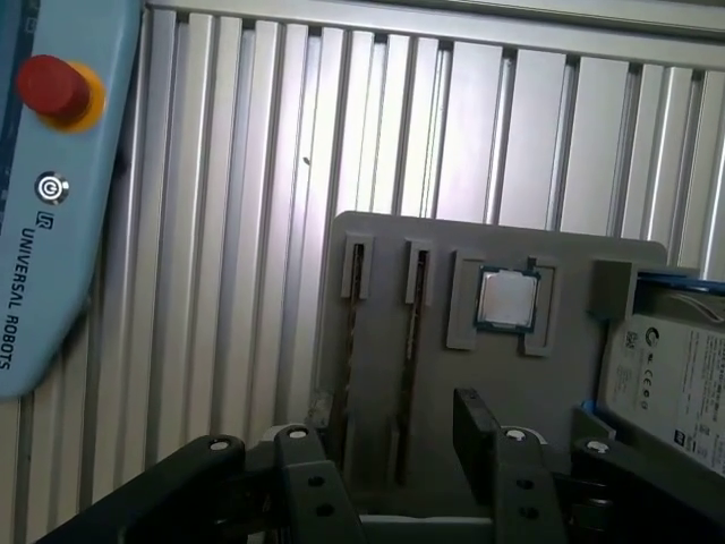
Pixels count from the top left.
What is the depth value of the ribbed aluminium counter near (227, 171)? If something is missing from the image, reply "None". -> Roughly 271 mm.
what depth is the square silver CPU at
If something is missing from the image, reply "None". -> Approximately 261 mm.
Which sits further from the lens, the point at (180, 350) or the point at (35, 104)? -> The point at (180, 350), it's more distant.
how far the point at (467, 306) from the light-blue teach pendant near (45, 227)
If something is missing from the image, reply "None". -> The distance is about 238 mm.
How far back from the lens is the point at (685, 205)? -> Its depth is about 279 mm.
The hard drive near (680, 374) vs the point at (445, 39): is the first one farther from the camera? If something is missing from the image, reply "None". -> no
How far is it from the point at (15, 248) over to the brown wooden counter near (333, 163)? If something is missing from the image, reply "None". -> None
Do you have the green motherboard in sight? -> no
